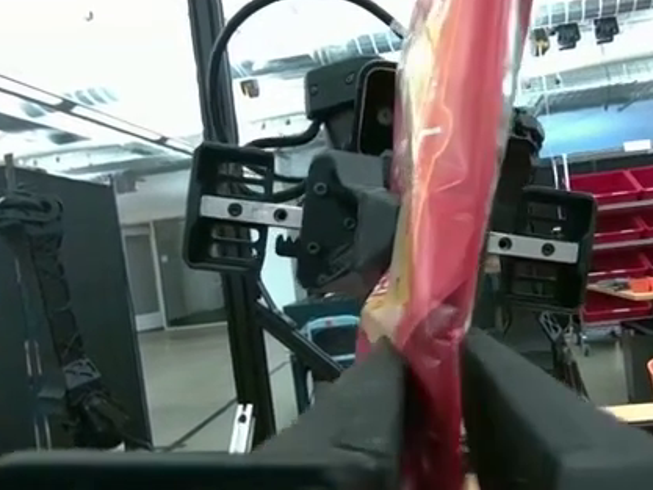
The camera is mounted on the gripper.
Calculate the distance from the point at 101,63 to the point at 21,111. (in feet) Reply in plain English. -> 2.6 ft or so.
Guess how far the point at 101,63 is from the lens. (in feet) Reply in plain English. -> The camera is 13.4 ft from the point at 101,63.
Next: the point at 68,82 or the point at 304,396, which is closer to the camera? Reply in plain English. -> Closer: the point at 304,396
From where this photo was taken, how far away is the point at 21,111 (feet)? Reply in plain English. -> Close to 14.0 ft.
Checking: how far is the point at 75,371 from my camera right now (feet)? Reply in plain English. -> Roughly 2.2 ft from the viewpoint.
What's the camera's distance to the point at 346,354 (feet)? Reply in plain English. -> Around 8.2 ft.
